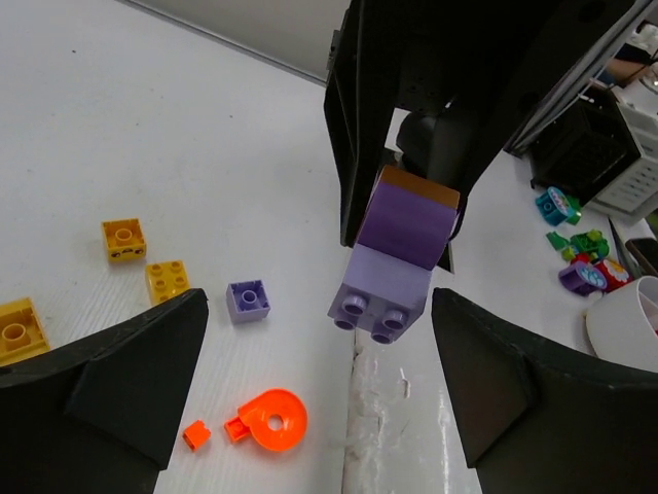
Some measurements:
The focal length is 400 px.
sensor-to-small purple brick at (248, 301) distance = 380 mm
point (497, 360) depth value = 90 mm
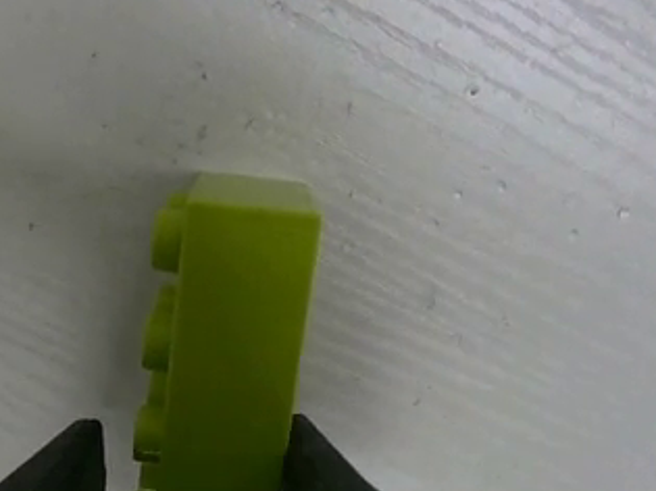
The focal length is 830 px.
sensor-to-green brick at (228, 388) distance = 121 mm
point (430, 431) depth value = 158 mm
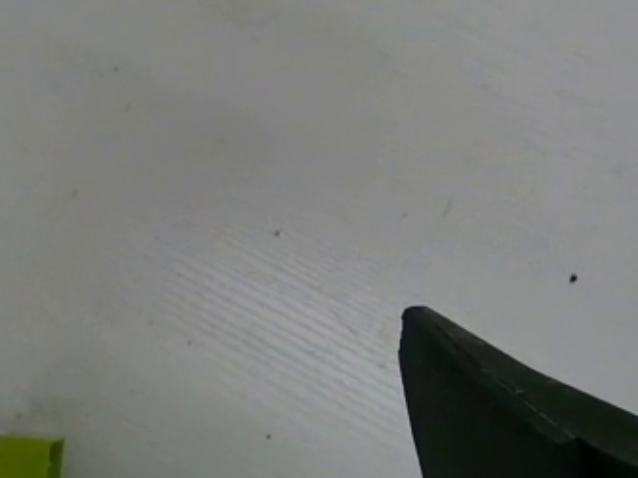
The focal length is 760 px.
sensor-to-point (195, 252) distance = 313 mm
point (488, 145) depth value = 346 mm
